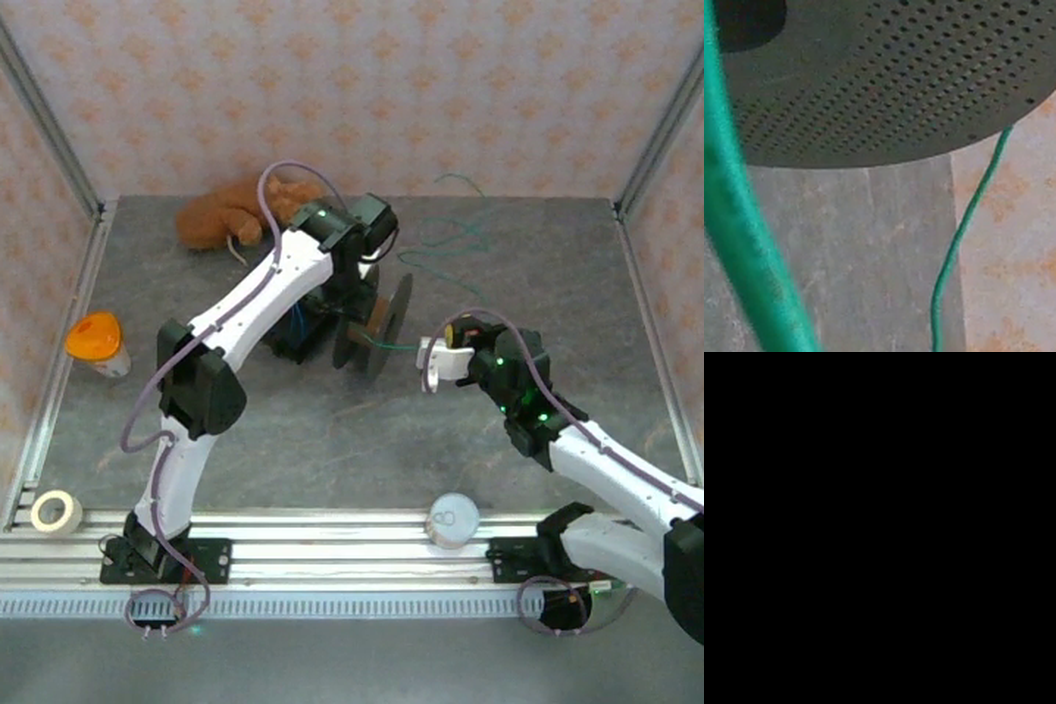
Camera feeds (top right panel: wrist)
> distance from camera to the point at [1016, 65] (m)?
0.17 m from the camera.
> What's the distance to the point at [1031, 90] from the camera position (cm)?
Depth: 18 cm.
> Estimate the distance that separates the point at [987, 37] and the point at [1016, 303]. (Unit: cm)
My estimate is 44 cm.
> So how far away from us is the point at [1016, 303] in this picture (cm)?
The point at [1016, 303] sits about 56 cm away.
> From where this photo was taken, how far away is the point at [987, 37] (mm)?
The point at [987, 37] sits about 158 mm away.
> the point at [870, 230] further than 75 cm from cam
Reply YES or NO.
NO
